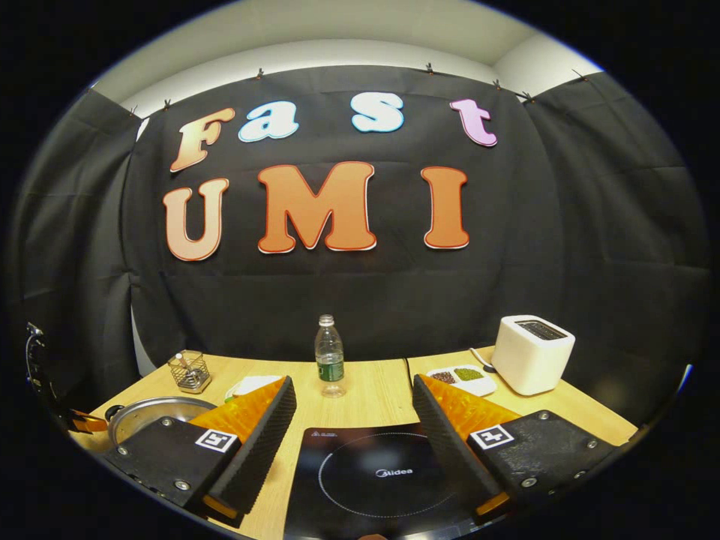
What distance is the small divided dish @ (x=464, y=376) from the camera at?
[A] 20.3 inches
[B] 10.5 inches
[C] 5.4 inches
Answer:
[A] 20.3 inches
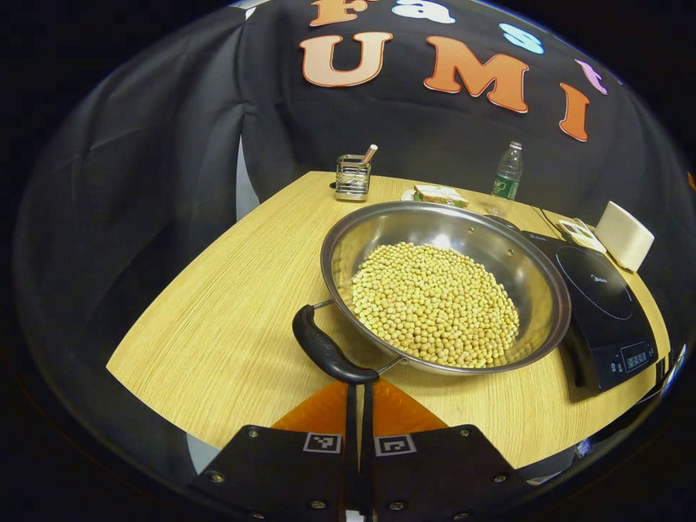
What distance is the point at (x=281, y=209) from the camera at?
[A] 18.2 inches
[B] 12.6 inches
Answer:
[A] 18.2 inches
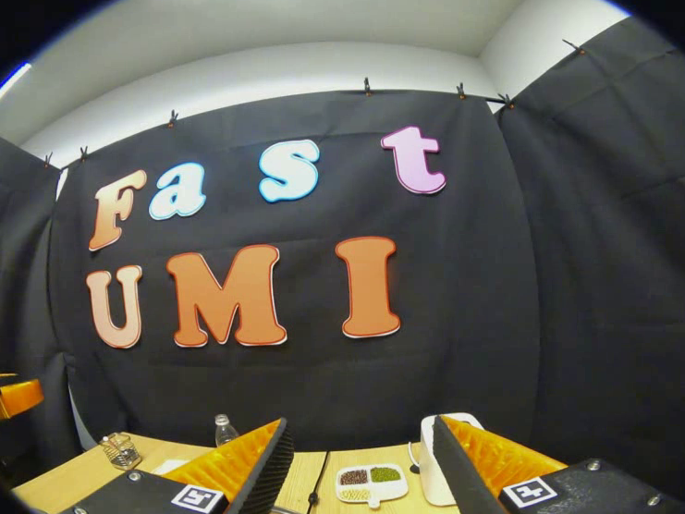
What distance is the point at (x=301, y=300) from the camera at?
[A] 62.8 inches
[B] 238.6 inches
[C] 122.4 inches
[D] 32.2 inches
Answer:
[D] 32.2 inches
